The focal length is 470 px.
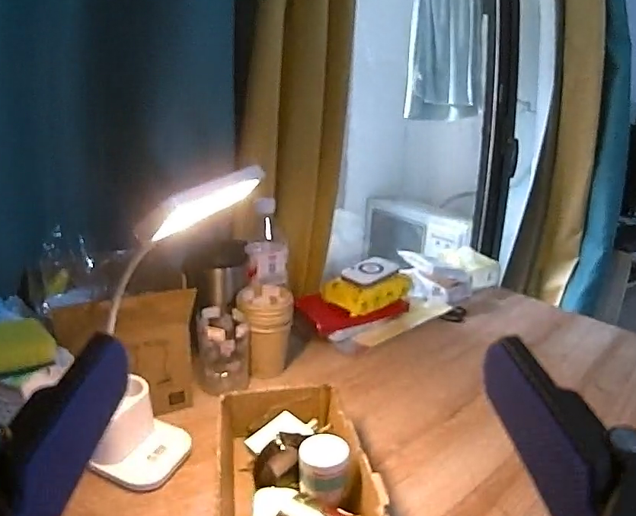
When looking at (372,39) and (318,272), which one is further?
(372,39)

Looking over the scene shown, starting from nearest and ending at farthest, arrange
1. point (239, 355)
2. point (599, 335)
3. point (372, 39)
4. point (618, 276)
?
point (239, 355)
point (599, 335)
point (618, 276)
point (372, 39)

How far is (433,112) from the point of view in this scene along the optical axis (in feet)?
6.93

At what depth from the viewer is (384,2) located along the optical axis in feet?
7.23

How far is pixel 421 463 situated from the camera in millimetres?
477

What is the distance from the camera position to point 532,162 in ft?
4.83

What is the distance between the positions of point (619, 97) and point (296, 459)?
1.31 meters

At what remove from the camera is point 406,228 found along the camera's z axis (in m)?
2.60

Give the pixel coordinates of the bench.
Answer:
[496,407]

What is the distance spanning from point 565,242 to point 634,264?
0.942 ft

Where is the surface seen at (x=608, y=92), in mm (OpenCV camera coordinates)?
(869, -466, 1126)

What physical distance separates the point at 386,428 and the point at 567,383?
293 mm

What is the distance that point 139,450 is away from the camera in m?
0.45

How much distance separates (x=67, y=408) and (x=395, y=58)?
2.61 m

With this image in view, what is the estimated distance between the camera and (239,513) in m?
0.40

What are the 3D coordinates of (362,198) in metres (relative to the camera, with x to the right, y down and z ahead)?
(0.269, -0.356, 2.773)

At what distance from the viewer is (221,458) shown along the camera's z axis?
1.272ft

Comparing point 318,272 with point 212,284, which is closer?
point 212,284
